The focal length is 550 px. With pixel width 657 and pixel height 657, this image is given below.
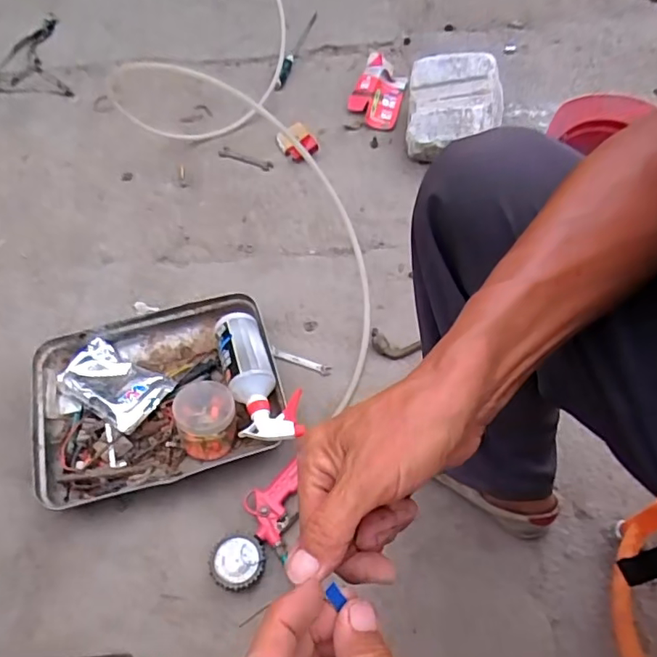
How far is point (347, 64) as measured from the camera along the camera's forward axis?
131.1cm

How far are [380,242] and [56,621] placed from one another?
2.580 feet

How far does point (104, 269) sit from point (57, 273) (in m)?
0.087

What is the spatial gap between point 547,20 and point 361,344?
3.290 feet

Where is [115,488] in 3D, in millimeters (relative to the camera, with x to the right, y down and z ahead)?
(-285, 215, 726)

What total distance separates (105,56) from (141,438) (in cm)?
108.4

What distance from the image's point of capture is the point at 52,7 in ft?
4.730

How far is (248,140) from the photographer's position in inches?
46.79

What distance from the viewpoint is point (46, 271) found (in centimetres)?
102.8

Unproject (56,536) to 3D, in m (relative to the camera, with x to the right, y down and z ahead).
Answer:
(-0.374, 0.288, 0.743)

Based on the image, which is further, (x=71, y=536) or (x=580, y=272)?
(x=71, y=536)

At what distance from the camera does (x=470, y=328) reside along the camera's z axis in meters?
0.306

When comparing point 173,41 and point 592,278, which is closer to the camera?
point 592,278

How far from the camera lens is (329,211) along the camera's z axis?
1088mm

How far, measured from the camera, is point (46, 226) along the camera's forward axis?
3.627ft

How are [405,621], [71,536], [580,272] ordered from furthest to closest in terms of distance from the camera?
1. [71,536]
2. [405,621]
3. [580,272]

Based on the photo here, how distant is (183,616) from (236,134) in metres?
0.949

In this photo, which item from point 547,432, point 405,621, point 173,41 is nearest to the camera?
point 547,432

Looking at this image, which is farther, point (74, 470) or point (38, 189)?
point (38, 189)

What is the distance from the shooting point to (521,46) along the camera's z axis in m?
1.319

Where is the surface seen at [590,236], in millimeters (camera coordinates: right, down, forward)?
(160, -55, 339)

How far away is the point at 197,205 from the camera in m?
1.121

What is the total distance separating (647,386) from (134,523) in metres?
0.653
